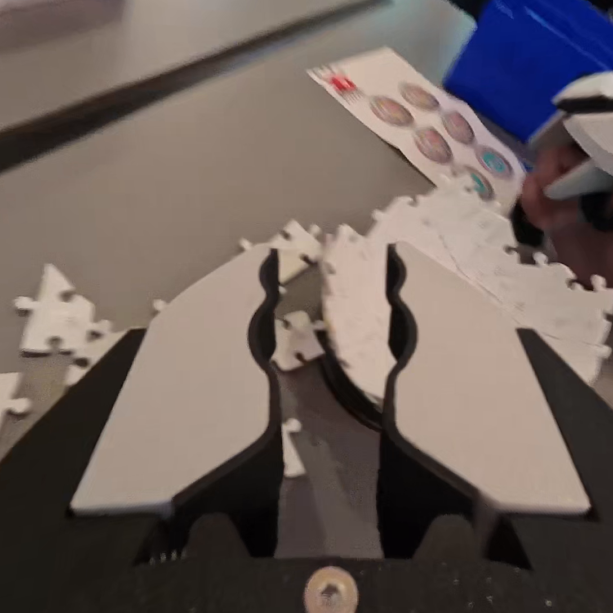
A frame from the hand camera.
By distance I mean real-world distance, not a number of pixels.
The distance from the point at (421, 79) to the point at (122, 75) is 31 centimetres.
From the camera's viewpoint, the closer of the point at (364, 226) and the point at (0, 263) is the point at (0, 263).
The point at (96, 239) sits 23 centimetres from the camera.
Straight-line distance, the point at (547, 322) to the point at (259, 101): 26 centimetres.
